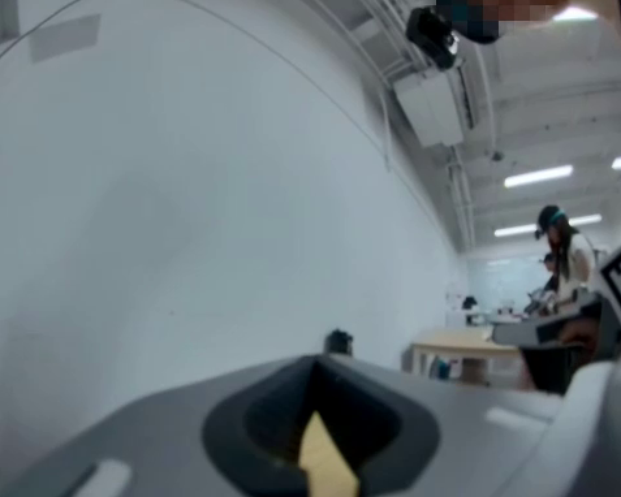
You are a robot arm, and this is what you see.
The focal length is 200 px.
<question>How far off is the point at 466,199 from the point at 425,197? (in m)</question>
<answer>1.14 m</answer>
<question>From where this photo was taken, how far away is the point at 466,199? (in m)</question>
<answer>2.80 m</answer>
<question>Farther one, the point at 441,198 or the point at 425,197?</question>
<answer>The point at 441,198</answer>
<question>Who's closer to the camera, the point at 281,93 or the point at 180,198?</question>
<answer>The point at 180,198</answer>
